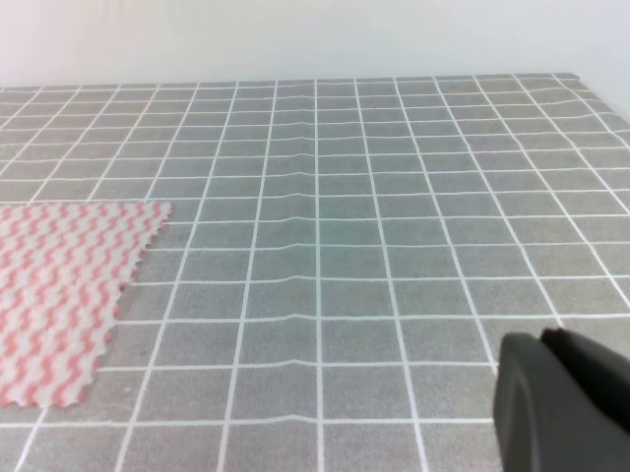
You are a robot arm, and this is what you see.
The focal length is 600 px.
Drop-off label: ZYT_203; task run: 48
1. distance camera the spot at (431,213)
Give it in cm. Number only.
46.5
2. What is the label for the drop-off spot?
The drop-off label is ZYT_203.
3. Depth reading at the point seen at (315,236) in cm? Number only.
44.2
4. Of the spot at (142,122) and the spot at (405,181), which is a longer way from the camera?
spot at (142,122)
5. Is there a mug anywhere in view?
No, there isn't.
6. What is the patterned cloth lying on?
The patterned cloth is lying on the grey surface with white grid lines.
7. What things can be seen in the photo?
A red and white cloth, a grey surface with a white grid, and part of a dark gripper are in view.
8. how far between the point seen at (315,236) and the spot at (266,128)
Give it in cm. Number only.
21.5
